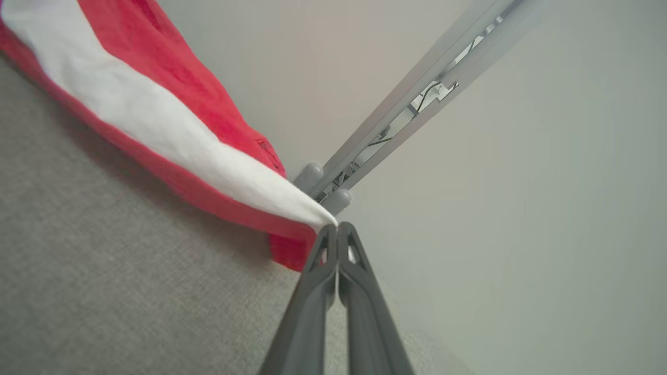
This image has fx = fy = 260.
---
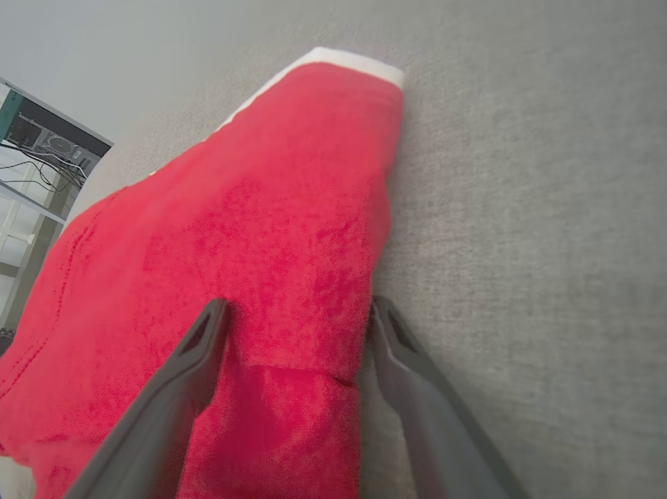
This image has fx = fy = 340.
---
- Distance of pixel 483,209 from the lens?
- Close to 10.0 cm.
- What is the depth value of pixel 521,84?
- Depth: 11.0 cm.
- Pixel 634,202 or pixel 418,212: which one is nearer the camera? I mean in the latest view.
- Pixel 634,202 is closest.
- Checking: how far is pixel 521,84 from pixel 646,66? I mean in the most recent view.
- Around 2.9 cm.
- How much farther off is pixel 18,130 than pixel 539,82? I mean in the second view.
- 88.8 cm farther.
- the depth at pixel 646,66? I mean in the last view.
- 9.1 cm or so.
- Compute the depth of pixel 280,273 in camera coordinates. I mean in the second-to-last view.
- Roughly 18.1 cm.
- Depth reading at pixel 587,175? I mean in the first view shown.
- Roughly 34.2 cm from the viewpoint.
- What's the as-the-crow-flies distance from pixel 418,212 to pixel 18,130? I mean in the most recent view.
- 144.0 cm or so.
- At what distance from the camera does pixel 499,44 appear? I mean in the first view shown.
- Pixel 499,44 sits about 32.8 cm away.
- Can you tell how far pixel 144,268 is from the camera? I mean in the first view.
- That's 12.8 cm.
